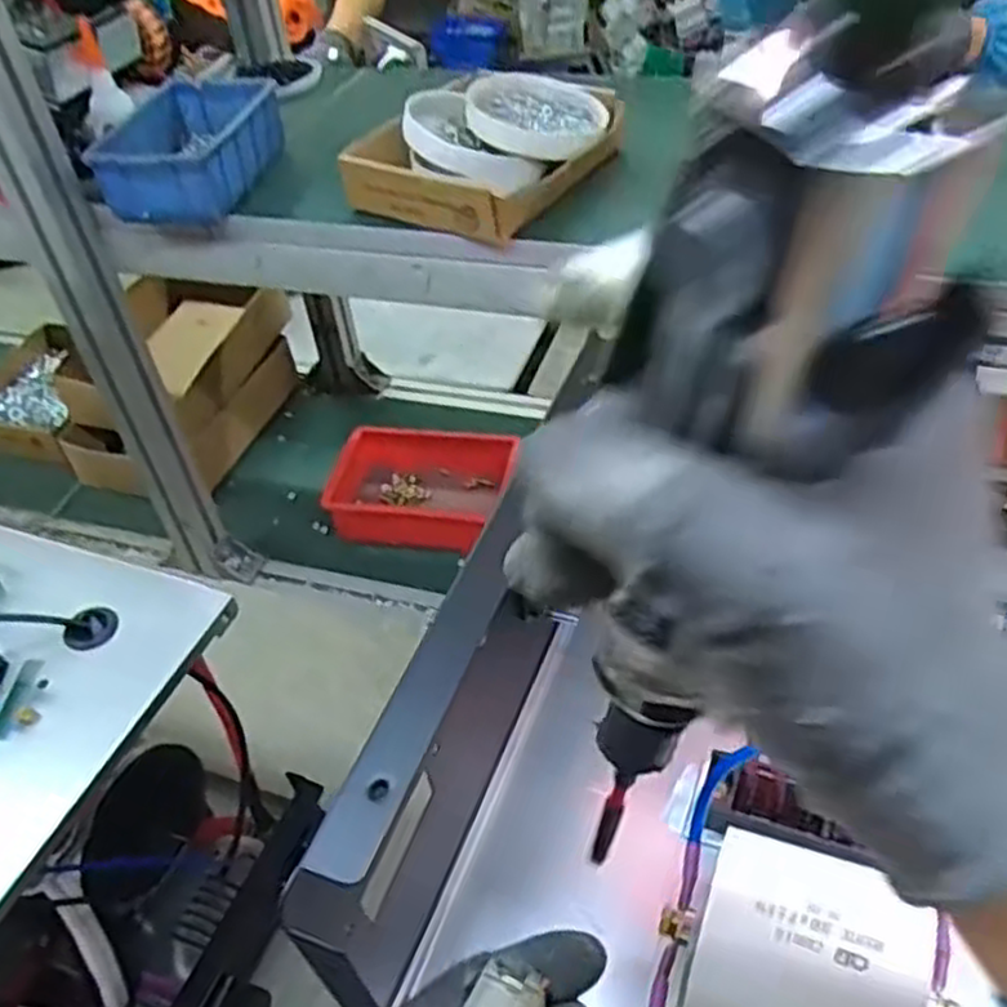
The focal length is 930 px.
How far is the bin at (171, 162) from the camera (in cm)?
75.9
